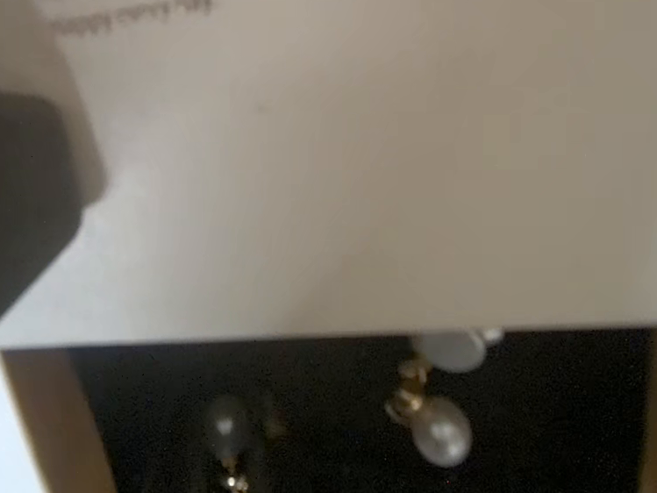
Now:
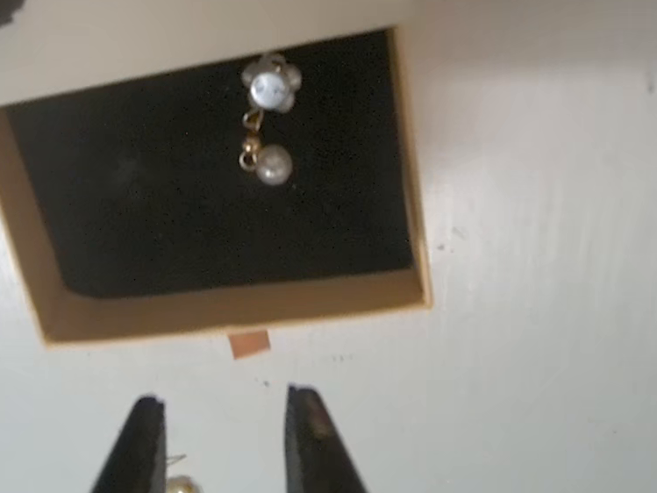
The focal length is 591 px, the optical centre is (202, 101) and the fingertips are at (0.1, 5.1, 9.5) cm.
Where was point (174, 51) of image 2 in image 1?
[328, 314]
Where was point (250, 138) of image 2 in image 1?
[407, 391]
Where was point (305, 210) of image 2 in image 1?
[485, 481]
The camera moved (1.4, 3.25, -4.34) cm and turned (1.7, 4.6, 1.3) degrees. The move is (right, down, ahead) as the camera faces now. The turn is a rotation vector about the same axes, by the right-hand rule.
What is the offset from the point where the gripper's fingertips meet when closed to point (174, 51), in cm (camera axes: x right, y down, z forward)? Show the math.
Same point in image 1: (328, 314)
Lens distortion: small
Corrected for the turn = (328, 314) rotated by (-1.7, -4.6, -1.3) degrees = (285, 328)
Disparity in y = 328 - 51 = 277 px
Pixels from centre = 328 - 101 = 227 px
Depth = (focal length · move down - pixels from centre · move ahead) / disparity = (591 · 3.25 - 227 · (-4.34)) / 277 = (1920.75 - (-985.18)) / 277 = 2905.93 / 277 = 10.5 cm
Right of the camera = (x - centre x) · depth / focal length = (174 - 202) · 10.5 / 591 = -0.5 cm
Down from the camera = (y - centre y) · depth / focal length = (51 - 101) · 10.5 / 591 = -0.9 cm
Offset = (right, down, depth) - fingertips = (-0.5, -0.9, 10.5) - (0.1, 5.1, 9.5) = (-0.6, -6.0, 1.0) cm
Would the fingertips close on that exact spot? no
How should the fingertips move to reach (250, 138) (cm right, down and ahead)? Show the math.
Same point in image 1: (407, 391)
Lens distortion: small
Corrected for the turn = (407, 391) rotated by (-1.7, -4.6, -1.3) degrees = (364, 401)
Disparity in y = 401 - 138 = 263 px
Pixels from centre = 401 - 101 = 300 px
Depth = (focal length · move down - pixels from centre · move ahead) / disparity = (591 · 3.25 - 300 · (-4.34)) / 263 = (1920.75 - (-1302)) / 263 = 3222.75 / 263 = 12.3 cm
Right of the camera = (x - centre x) · depth / focal length = (250 - 202) · 12.3 / 591 = 1.0 cm
Down from the camera = (y - centre y) · depth / focal length = (138 - 101) · 12.3 / 591 = 0.8 cm
Offset = (right, down, depth) - fingertips = (1.0, 0.8, 12.3) - (0.1, 5.1, 9.5) = (0.9, -4.3, 2.8) cm
Would the fingertips close on that exact spot? no
